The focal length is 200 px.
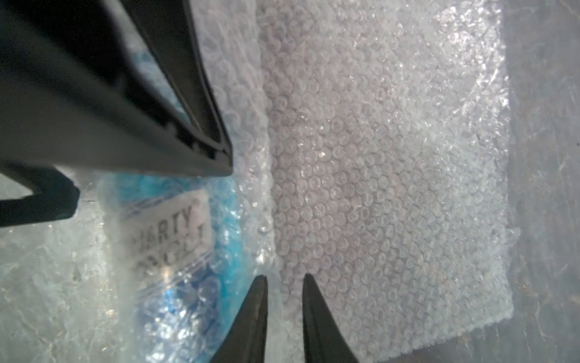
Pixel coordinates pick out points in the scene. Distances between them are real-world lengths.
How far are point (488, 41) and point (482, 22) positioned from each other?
17 millimetres

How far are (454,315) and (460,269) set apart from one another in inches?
1.53

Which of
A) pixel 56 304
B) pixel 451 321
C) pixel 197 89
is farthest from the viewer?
pixel 451 321

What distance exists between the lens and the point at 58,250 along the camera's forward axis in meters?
0.118

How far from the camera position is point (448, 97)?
0.178m

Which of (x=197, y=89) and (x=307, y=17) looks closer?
(x=197, y=89)

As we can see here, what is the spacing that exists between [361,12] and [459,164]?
0.484 feet

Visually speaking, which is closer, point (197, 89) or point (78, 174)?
point (197, 89)

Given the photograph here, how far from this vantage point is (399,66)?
0.168 metres

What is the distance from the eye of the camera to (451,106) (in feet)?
0.586

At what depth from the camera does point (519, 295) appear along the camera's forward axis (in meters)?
0.199

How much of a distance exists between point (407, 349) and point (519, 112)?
0.232 m

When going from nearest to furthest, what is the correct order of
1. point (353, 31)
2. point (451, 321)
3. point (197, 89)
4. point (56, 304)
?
point (197, 89), point (56, 304), point (353, 31), point (451, 321)

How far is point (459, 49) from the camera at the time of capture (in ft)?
0.594

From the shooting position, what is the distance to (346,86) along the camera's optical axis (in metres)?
0.157

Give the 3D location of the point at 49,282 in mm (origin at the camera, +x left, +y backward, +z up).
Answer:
(137, -117, -58)

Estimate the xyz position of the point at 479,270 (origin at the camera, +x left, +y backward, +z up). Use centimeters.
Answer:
(-17.9, -18.6, -8.1)

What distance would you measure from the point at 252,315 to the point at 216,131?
60 mm

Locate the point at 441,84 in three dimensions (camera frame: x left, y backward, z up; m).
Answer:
(-0.137, -0.177, 0.074)

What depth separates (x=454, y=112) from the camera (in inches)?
7.07

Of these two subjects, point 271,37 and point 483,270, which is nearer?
point 271,37

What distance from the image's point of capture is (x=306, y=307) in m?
0.069

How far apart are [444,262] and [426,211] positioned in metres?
0.047
